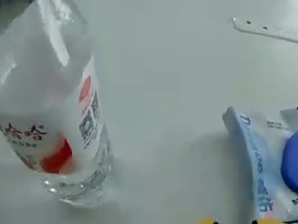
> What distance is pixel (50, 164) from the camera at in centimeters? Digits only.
10.7
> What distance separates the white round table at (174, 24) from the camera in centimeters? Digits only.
35.6
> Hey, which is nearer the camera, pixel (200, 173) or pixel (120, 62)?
pixel (200, 173)
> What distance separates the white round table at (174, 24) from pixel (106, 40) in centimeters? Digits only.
11.4
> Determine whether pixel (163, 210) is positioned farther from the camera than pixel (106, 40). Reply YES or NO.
NO.
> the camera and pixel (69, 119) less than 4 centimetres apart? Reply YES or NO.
NO.
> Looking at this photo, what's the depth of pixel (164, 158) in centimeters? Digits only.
19.4
